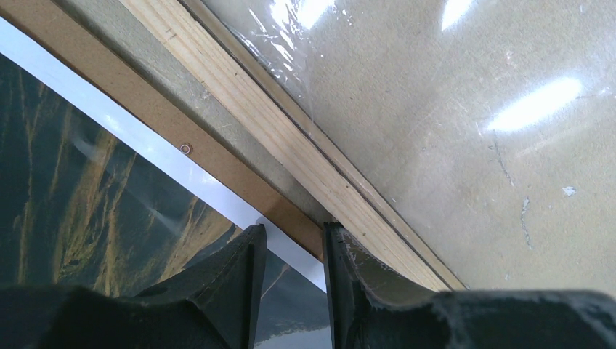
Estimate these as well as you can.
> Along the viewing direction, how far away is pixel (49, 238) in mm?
About 148 millimetres.
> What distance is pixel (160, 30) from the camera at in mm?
About 121 millimetres.
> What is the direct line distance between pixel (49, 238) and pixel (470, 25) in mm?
About 213 millimetres.
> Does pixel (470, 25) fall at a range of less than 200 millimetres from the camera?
Yes.
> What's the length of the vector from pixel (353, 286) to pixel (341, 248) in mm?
About 32 millimetres.
